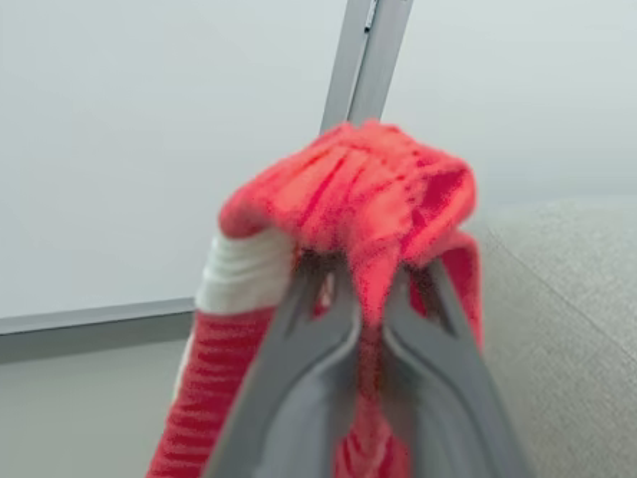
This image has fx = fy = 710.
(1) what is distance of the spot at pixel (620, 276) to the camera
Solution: 546 millimeters
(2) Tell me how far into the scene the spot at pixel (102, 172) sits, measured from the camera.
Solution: 718 millimeters
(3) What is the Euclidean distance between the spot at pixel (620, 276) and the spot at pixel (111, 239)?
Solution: 507 millimeters
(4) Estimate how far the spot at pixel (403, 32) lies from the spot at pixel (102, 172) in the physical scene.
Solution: 364 millimeters
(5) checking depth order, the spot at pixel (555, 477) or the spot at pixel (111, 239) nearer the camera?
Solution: the spot at pixel (555, 477)
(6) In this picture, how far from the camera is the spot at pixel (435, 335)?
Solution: 82 millimeters
